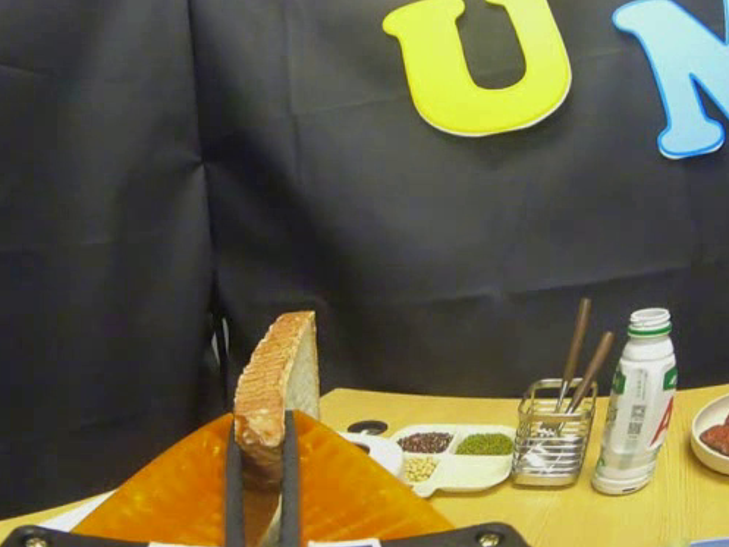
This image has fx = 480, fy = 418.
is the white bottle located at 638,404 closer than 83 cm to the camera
yes
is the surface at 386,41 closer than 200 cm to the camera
yes
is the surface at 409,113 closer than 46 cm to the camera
no
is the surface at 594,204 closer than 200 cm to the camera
yes
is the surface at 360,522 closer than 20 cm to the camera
yes
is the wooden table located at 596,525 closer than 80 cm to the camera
yes
